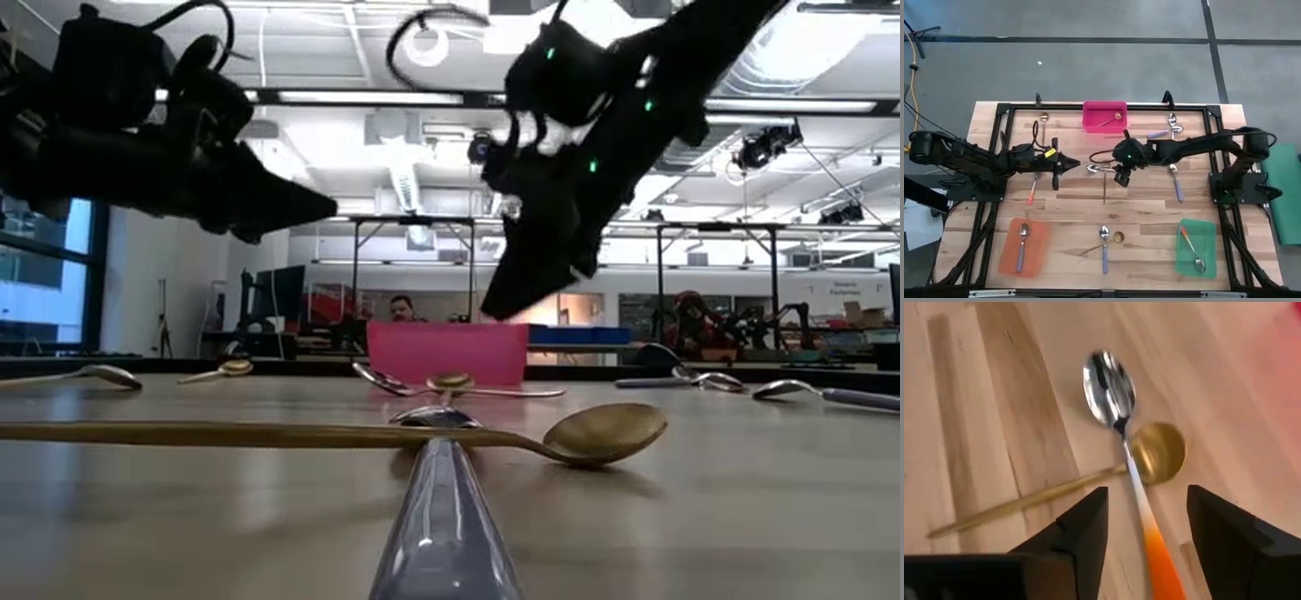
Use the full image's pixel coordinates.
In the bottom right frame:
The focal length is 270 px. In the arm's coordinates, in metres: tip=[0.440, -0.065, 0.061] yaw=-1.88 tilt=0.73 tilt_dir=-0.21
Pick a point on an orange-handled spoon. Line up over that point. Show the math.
Orange-handled spoon: at (1118, 393)
Where the gripper would land: (1150, 517)
Gap right in the image ~ -0.019 m
Gap up in the image ~ 0.082 m
Image right, in the arm's axes = (cos(yaw), sin(yaw)) = (cos(-1.88), sin(-1.88)) = (-0.304, -0.953)
Image up, in the arm's axes = (-sin(yaw), cos(yaw)) = (0.953, -0.304)
Move = gap right * image right + gap up * image up = -0.019 * (-0.304, -0.953) + 0.082 * (0.953, -0.304) = (0.084, -0.007) m
Goal = tip + move = (0.440, -0.065) + (0.084, -0.007) = (0.524, -0.072) m
Length of the move = sqrt(0.084**2 + (-0.007)**2) = 0.084 m
Lined up before the move (within 0.02 m)? 0.084 >= 0.02, so no
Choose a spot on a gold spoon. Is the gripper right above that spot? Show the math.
Gold spoon: at (1160, 452)
Where the gripper would land: (1150, 517)
Gap right in the image ~ 0.009 m
Gap up in the image ~ 0.041 m
Image right, in the arm's axes = (cos(yaw), sin(yaw)) = (cos(-1.88), sin(-1.88)) = (-0.304, -0.953)
Image up, in the arm's axes = (-sin(yaw), cos(yaw)) = (0.953, -0.304)
Move = gap right * image right + gap up * image up = 0.009 * (-0.304, -0.953) + 0.041 * (0.953, -0.304) = (0.036, -0.021) m
Goal = tip + move = (0.440, -0.065) + (0.036, -0.021) = (0.476, -0.086) m
Length of the move = sqrt(0.036**2 + (-0.021)**2) = 0.042 m
Lined up (within 0.02 m)? 0.042 >= 0.02, so no
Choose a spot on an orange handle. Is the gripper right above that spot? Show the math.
Orange handle: at (1154, 549)
Where the gripper would land: (1150, 517)
Gap right in the image ~ 0.002 m
Gap up in the image ~ -0.020 m
Image right, in the arm's axes = (cos(yaw), sin(yaw)) = (cos(-1.88), sin(-1.88)) = (-0.304, -0.953)
Image up, in the arm's axes = (-sin(yaw), cos(yaw)) = (0.953, -0.304)
Move = gap right * image right + gap up * image up = 0.002 * (-0.304, -0.953) + (-0.020) * (0.953, -0.304) = (-0.020, 0.004) m
Goal = tip + move = (0.440, -0.065) + (-0.020, 0.004) = (0.420, -0.061) m
Length of the move = sqrt((-0.020)**2 + 0.004**2) = 0.02040 m
Lined up (within 0.02 m)? 0.02040 >= 0.02, so no
